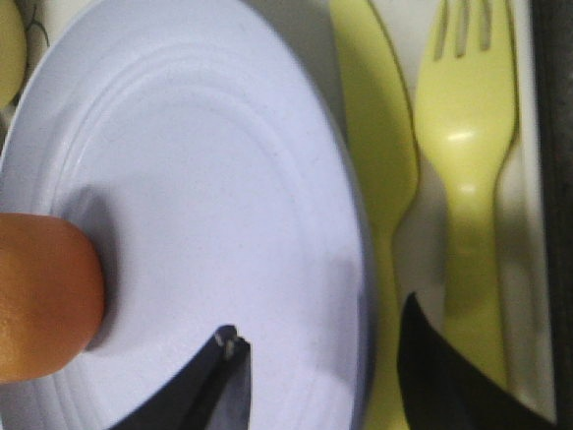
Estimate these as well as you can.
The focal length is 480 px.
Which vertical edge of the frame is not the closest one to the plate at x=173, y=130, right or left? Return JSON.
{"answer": "right"}
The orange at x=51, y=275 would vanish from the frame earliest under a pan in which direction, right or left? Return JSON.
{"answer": "right"}
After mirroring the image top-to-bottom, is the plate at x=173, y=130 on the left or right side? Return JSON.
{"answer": "left"}
